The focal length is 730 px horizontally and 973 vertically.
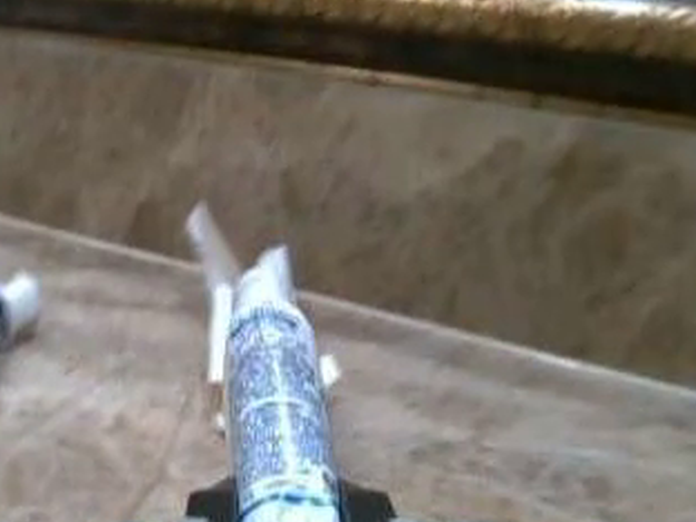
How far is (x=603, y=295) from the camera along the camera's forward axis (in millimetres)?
499

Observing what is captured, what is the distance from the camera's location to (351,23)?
505 millimetres

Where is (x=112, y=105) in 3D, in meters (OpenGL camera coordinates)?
(-0.194, 0.095, -0.576)

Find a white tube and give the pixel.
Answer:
[271,400]

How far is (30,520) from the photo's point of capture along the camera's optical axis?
30.0 cm

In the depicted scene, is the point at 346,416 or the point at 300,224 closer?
the point at 346,416

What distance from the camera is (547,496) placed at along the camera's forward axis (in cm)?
37.7

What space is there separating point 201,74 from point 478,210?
220 mm

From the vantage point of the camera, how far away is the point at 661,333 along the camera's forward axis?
49.4 cm

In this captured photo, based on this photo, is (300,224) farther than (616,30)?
Yes

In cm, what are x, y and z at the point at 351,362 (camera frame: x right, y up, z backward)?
(0.0, -4.9, -47.2)

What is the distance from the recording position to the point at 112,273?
1.800 ft

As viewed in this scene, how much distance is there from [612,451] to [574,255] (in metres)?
0.113

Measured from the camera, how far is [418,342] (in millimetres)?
510

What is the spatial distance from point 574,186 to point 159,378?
0.922ft

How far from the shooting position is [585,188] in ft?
1.611

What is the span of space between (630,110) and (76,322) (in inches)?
14.57
